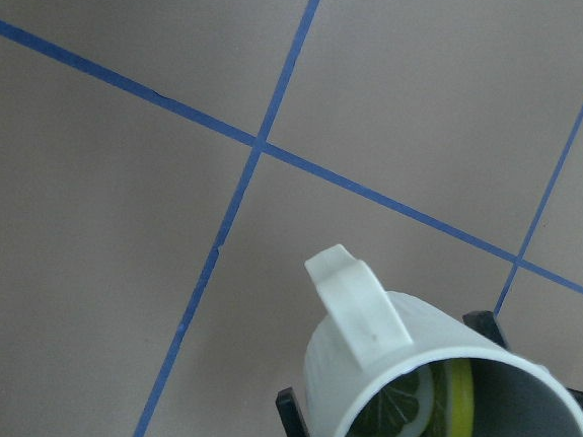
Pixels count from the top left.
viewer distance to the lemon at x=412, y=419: 20.8 cm.
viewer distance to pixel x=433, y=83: 50.2 cm.
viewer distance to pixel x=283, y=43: 42.4 cm.
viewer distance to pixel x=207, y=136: 41.4 cm.
